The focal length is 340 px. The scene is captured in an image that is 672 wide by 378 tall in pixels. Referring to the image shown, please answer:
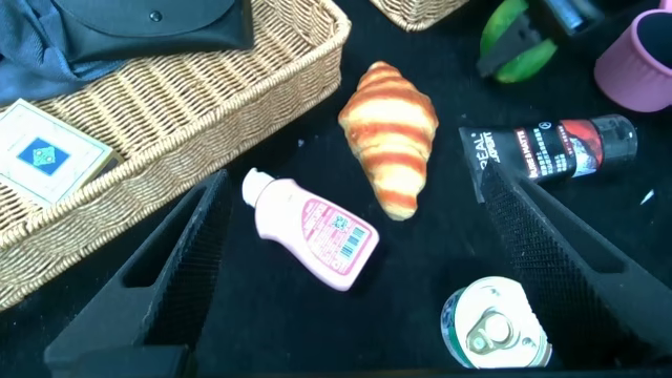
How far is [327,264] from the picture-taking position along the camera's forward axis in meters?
0.241

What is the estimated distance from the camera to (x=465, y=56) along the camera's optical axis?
362 mm

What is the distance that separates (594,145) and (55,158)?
0.431 meters

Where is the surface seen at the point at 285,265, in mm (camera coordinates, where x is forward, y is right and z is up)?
(266, -35, -61)

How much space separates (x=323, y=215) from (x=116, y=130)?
0.656 feet

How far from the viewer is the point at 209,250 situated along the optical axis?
3.73 inches

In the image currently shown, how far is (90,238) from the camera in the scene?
0.249 metres

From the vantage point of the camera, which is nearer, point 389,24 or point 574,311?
point 574,311

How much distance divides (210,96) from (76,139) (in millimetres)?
112

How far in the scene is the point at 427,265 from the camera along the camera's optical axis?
0.273 metres

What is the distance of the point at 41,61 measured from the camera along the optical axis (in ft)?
0.948

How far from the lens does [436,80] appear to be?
0.347m

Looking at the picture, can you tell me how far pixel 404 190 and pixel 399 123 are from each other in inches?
2.13

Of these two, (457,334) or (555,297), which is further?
(457,334)

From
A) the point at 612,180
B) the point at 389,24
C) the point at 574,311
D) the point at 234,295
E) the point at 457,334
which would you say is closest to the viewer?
the point at 574,311

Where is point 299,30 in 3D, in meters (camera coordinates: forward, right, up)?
(0.338, -0.029, 0.157)

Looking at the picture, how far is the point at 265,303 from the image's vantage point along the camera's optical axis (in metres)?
0.254
